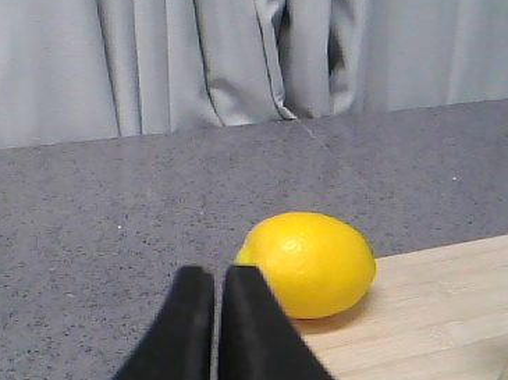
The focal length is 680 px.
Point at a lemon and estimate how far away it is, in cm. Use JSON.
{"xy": [316, 259], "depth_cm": 39.7}
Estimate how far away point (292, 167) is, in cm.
67.8
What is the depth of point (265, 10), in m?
0.72
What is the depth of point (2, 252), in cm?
54.0
